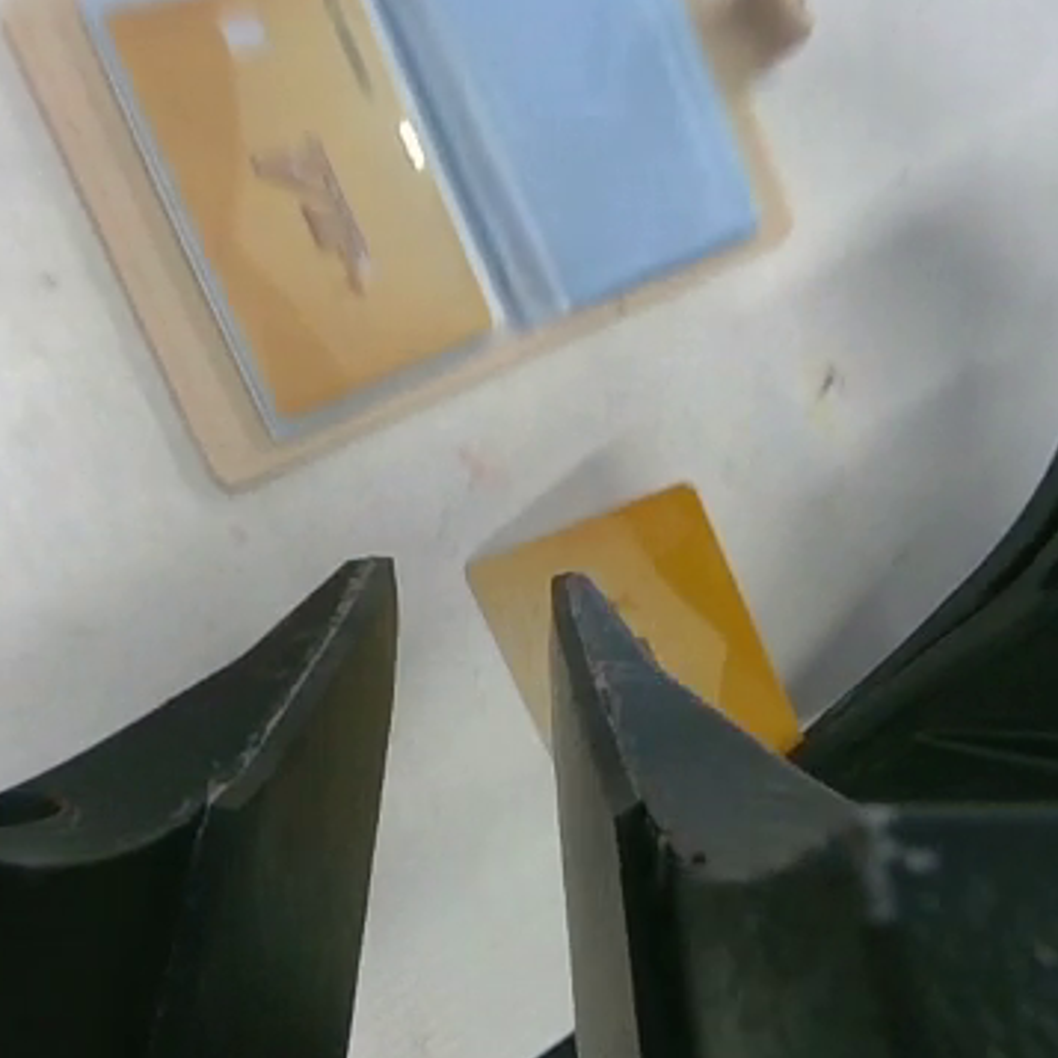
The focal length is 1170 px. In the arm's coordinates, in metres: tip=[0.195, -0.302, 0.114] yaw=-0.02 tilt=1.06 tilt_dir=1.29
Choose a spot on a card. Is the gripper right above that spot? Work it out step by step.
Card: pixel (265, 93)
Going straight down, the gripper lands at: (286, 592)
Gap right in the image: about -0.011 m
Gap up in the image: about 0.100 m
Image right, in the arm's axes = (cos(yaw), sin(yaw)) = (cos(-0.02), sin(-0.02)) = (1.000, -0.020)
Image up, in the arm's axes = (-sin(yaw), cos(yaw)) = (0.020, 1.000)
Move = gap right * image right + gap up * image up = -0.011 * (1.000, -0.020) + 0.100 * (0.020, 1.000) = (-0.009, 0.100) m
Target = tip + move = (0.195, -0.302) + (-0.009, 0.100) = (0.186, -0.202) m
Distance to move = sqrt((-0.009)^2 + 0.100^2) = 0.100 m
Lined up (within 0.02 m)? 0.100 >= 0.02, so no
